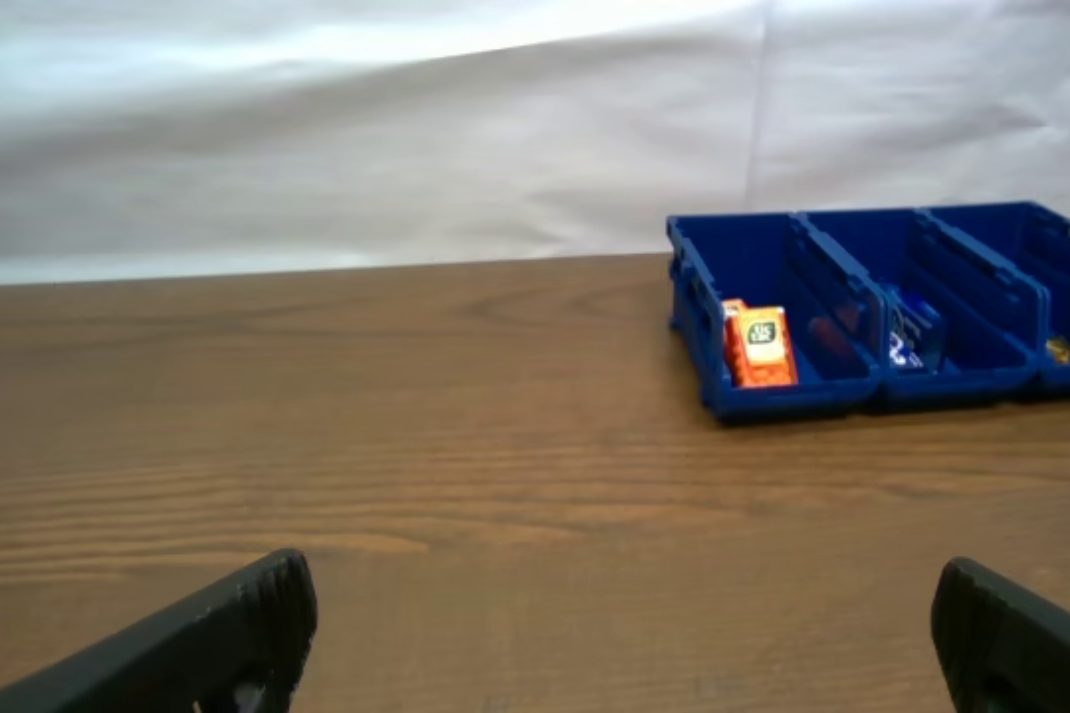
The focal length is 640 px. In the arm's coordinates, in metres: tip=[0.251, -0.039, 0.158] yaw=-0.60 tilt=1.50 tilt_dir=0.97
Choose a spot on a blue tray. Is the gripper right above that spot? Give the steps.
Blue tray: at (1005, 266)
Going straight down, the gripper lands: below the picture
Gap right in the picture: about 0.227 m
Gap up in the picture: about 0.324 m
Picture right, in the arm's axes = (cos(yaw), sin(yaw)) = (cos(-0.60), sin(-0.60)) = (0.825, -0.565)
Picture up, in the arm's axes = (-sin(yaw), cos(yaw)) = (0.565, 0.825)
Move = gap right * picture right + gap up * picture up = 0.227 * (0.825, -0.565) + 0.324 * (0.565, 0.825) = (0.370, 0.139) m
New position = tip + move = (0.251, -0.039) + (0.370, 0.139) = (0.621, 0.100) m
Length of the move = sqrt(0.370^2 + 0.139^2) = 0.395 m
Lined up (within 0.02 m)? 0.395 >= 0.02, so no
